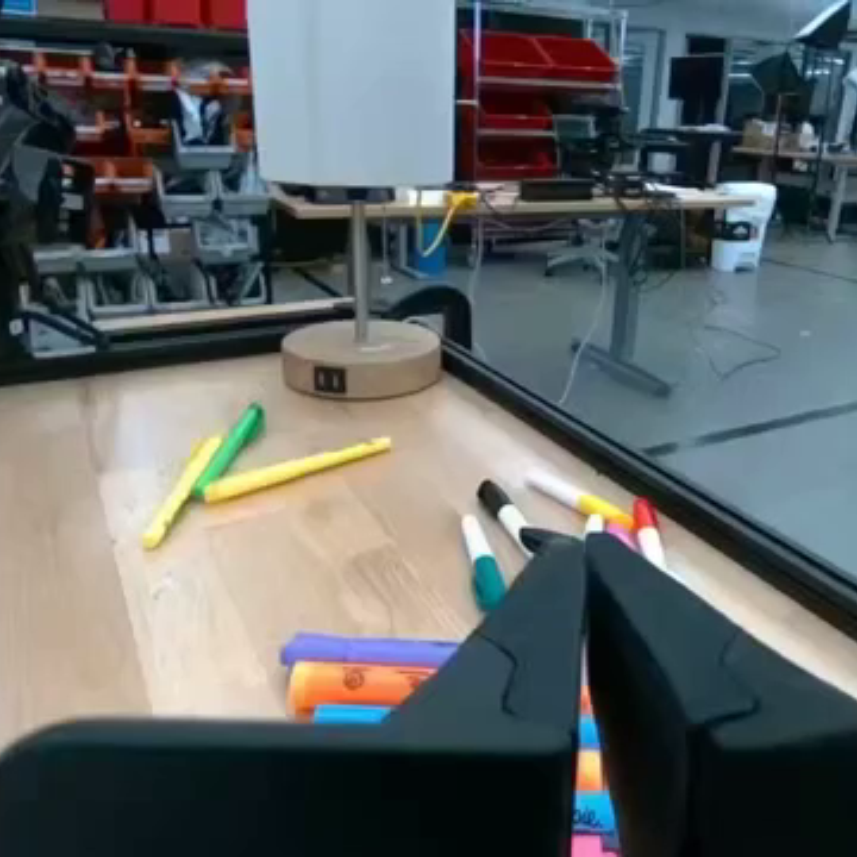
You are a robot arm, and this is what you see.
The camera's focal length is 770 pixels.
<question>Please estimate how far the yellow highlighter at pixel (x=274, y=474) lies ahead of the gripper tips along its pointing axis. Round it.</question>
<answer>0.35m</answer>
<question>The yellow highlighter at pixel (x=274, y=474) sits on which side of the fingers, left or right?</question>
<answer>Left</answer>
